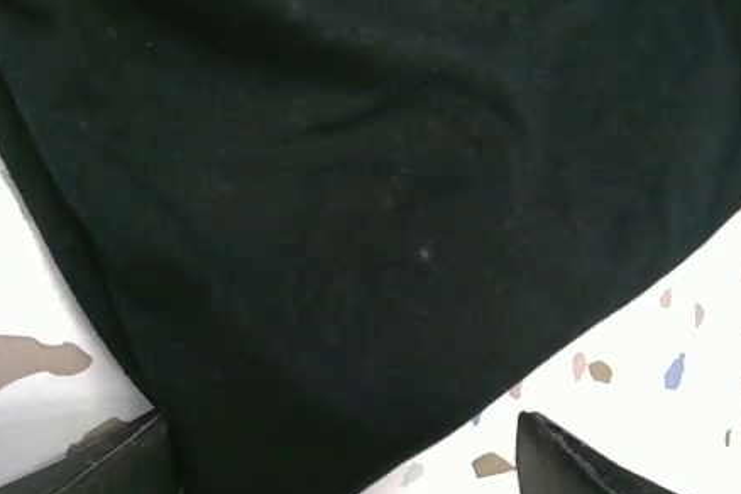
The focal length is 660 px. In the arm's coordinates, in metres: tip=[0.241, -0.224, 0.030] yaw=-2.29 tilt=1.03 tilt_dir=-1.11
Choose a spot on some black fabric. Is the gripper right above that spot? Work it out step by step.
Black fabric: pixel (357, 154)
Spot straight below the gripper: (319, 421)
Gap right in the image ≈ 0.009 m
Gap up in the image ≈ 0.067 m
Image right, in the arm's axes = (cos(yaw), sin(yaw)) = (cos(-2.29), sin(-2.29)) = (-0.659, -0.752)
Image up, in the arm's axes = (-sin(yaw), cos(yaw)) = (0.752, -0.659)
Move = gap right × image right + gap up × image up = 0.009 × (-0.659, -0.752) + 0.067 × (0.752, -0.659) = (0.044, -0.051) m
Goal = tip + move = (0.241, -0.224) + (0.044, -0.051) = (0.285, -0.275) m
Length of the move = √(0.044² + (-0.051)²) = 0.067 m
Lined up (within 0.02 m)? 0.067 ≥ 0.02, so no
